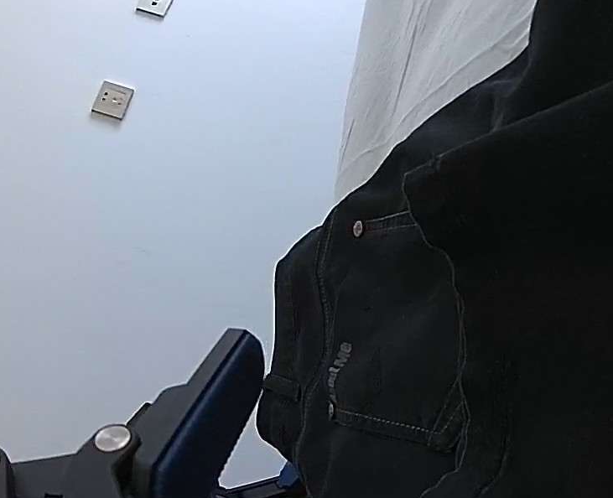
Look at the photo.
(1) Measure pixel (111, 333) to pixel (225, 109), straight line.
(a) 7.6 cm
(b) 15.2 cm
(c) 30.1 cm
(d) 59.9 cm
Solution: d
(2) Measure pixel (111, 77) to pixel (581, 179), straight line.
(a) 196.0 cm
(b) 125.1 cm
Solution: b
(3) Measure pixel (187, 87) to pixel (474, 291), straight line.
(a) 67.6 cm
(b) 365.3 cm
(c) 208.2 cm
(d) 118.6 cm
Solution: d
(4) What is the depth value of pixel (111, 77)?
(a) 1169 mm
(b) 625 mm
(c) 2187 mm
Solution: a
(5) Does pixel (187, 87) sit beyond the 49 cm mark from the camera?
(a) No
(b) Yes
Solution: b
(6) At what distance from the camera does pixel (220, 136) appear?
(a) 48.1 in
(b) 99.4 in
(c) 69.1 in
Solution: a
